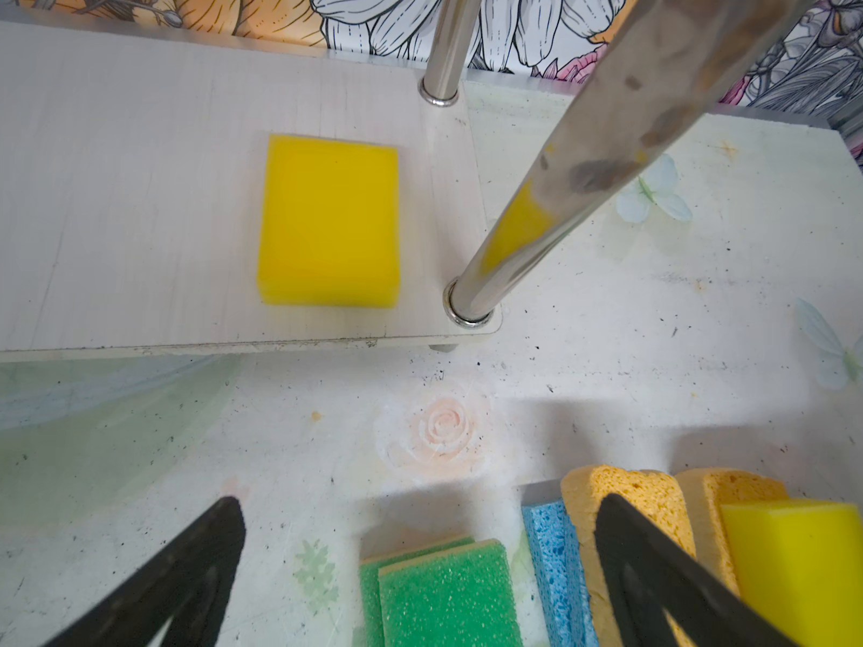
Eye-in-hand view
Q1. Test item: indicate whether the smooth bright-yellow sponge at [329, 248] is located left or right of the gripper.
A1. Left.

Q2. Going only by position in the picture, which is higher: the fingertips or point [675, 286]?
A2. Point [675, 286].

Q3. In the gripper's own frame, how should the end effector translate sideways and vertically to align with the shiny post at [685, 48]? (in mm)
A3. Right: 59 millimeters, up: 100 millimeters.

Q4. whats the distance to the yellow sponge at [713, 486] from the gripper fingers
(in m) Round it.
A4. 0.25 meters.

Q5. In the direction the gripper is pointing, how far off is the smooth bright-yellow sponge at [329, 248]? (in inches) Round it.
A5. 5 inches.

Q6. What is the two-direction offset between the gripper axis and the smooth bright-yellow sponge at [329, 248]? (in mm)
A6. Left: 45 millimeters, up: 32 millimeters.

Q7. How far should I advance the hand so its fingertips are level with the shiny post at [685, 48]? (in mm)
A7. 34 millimeters.

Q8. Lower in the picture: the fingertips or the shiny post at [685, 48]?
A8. The fingertips.

